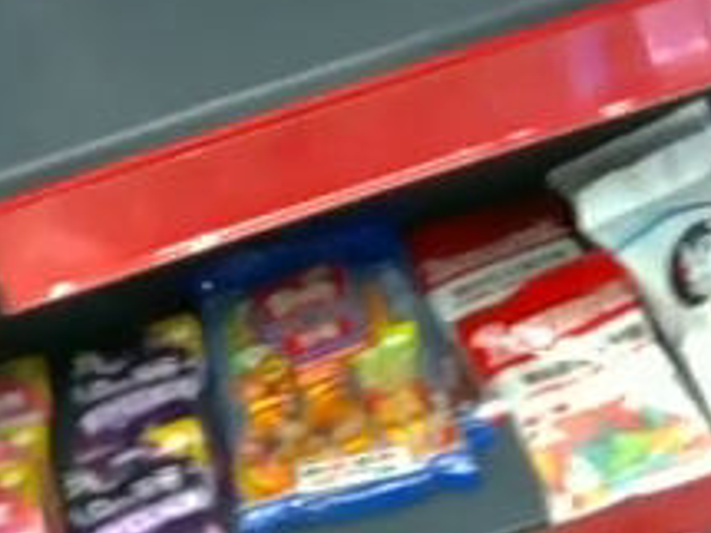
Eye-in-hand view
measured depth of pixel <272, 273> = 0.83 meters
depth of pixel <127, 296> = 0.84 meters
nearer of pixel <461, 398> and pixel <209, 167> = Pixel <209, 167>
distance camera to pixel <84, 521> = 0.75 meters
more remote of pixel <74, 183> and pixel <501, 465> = Pixel <501, 465>
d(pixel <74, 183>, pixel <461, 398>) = 0.43 meters
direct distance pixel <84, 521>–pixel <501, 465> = 0.29 meters
